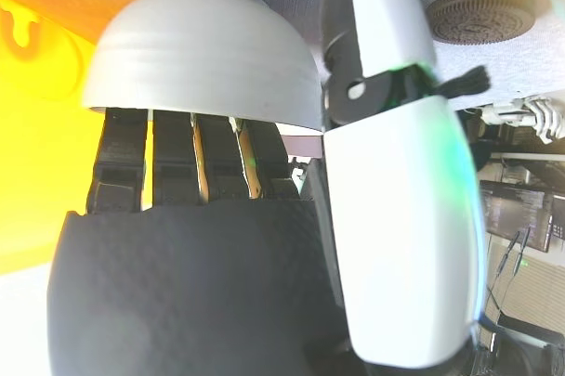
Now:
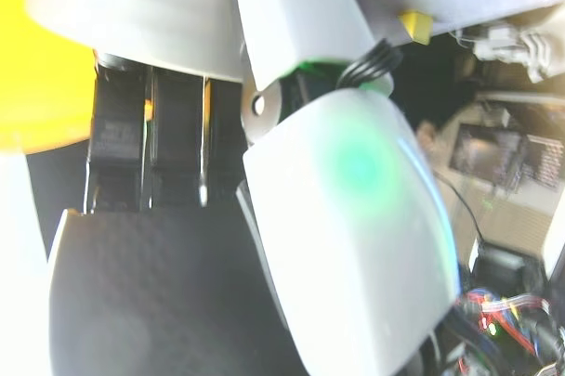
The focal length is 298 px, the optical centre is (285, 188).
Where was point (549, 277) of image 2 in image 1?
out of view
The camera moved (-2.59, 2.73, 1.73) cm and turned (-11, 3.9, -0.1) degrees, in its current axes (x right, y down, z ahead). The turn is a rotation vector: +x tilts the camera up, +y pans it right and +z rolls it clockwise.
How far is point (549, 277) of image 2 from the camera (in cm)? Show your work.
In image 1: out of view, so can't triangulate
Depth by eye ≈ 43.0 cm
